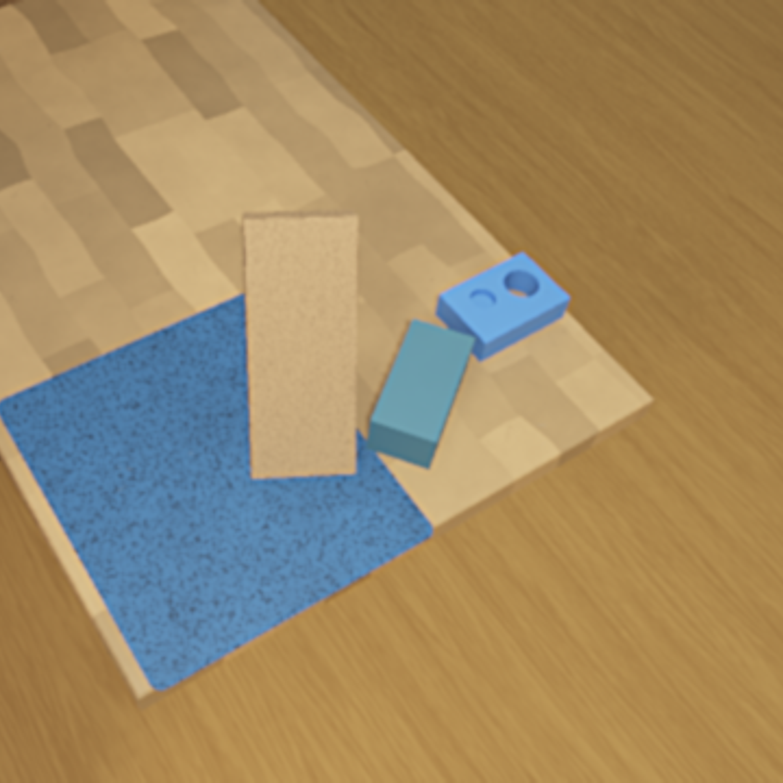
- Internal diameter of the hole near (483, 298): 1 in
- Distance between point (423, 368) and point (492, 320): 4 in
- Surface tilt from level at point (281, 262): 57 degrees
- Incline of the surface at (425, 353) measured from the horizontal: 0 degrees
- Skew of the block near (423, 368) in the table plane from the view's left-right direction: 72 degrees
